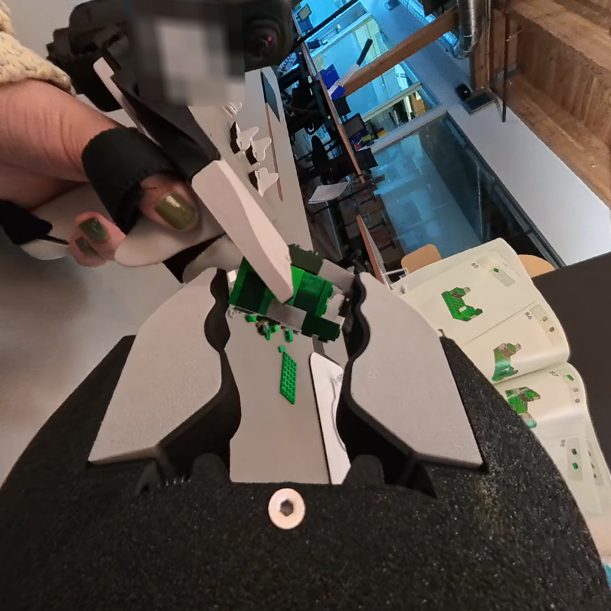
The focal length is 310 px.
Q1. How far back from the lens is the surface at x=263, y=174?
A: 402 millimetres B: 256 millimetres C: 995 millimetres D: 633 millimetres
A1. D

Q2. Has the surface at x=311, y=369 got more than 900 millimetres of space between it and the camera?
A: Yes B: No
A2. B

Q3. Which is nearer to us in this shot, the build at x=304, y=295 or the surface at x=512, y=396?
A: the surface at x=512, y=396 B: the build at x=304, y=295
A3. B

Q4. Compute the depth of the surface at x=241, y=526 in camera coordinates.
A: 81 millimetres B: 48 millimetres
A4. B

Q5. If I'm looking through this camera, how far away is the surface at x=564, y=41?
A: 5530 millimetres B: 3159 millimetres C: 16952 millimetres D: 9682 millimetres
A5. B

